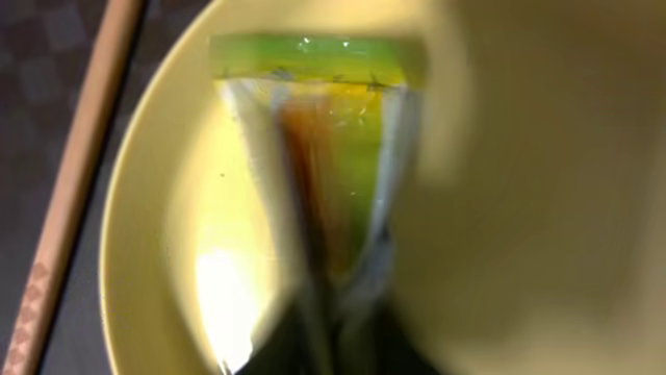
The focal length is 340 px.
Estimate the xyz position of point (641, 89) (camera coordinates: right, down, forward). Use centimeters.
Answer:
(8.9, -2.8, 9.5)

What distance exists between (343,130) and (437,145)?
0.089 feet

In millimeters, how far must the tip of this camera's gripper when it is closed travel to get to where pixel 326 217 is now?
27

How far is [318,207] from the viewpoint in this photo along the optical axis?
0.296 ft

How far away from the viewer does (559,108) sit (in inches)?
3.80

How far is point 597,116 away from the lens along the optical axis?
0.316ft

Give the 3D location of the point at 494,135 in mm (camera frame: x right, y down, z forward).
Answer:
(47, -14, 95)

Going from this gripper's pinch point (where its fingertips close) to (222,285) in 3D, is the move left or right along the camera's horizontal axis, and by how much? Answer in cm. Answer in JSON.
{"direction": "left", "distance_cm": 3.2}

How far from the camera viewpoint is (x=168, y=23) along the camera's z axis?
99 mm

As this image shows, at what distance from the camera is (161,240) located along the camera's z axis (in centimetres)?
9.5

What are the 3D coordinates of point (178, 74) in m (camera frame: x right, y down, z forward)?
(-0.036, -0.026, 0.080)

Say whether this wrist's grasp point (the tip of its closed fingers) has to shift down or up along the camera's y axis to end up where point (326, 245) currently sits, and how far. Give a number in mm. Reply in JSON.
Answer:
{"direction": "up", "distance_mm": 19}

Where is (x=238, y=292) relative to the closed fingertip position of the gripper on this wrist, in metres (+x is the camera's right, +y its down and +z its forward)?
(-0.027, -0.003, 0.007)

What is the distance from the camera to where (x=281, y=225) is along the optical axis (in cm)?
9.4

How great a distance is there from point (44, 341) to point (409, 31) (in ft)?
0.478

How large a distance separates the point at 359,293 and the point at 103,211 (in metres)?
0.082

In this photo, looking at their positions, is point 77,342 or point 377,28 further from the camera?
point 77,342

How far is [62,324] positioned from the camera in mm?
107

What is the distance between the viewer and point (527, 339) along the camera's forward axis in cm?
9.9

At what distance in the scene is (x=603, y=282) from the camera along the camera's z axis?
3.84 inches

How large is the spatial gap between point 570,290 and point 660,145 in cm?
4.8

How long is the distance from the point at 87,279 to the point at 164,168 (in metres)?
0.049

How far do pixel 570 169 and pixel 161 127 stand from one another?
0.372 feet
